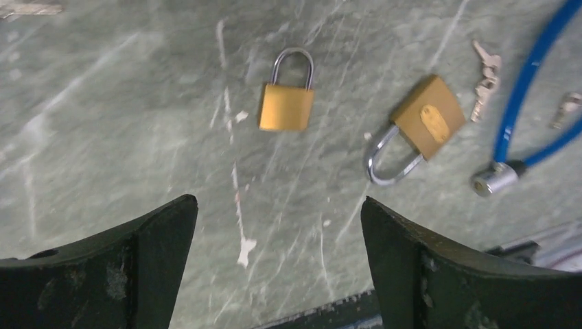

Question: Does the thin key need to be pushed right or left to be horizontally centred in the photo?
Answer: left

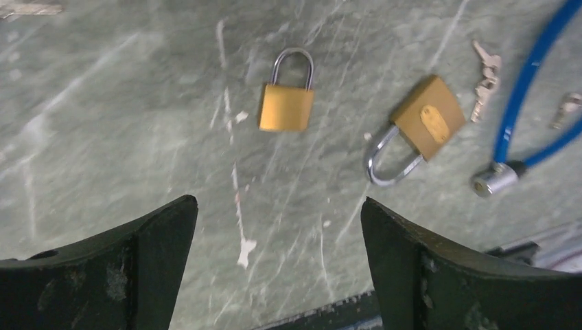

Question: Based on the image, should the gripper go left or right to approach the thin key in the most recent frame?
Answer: right

